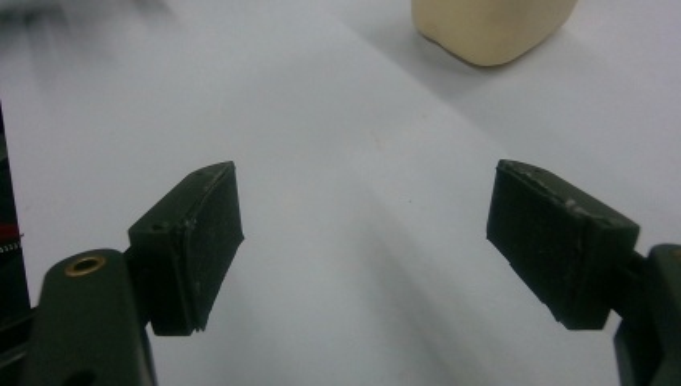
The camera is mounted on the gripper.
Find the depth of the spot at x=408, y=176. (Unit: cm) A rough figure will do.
roughly 19 cm
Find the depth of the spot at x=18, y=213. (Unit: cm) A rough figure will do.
roughly 21 cm
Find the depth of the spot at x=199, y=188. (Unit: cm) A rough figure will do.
roughly 8 cm
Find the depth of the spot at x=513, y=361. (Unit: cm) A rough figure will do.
roughly 13 cm
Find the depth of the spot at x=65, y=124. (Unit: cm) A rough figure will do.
roughly 26 cm
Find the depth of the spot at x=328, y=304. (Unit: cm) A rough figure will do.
roughly 16 cm
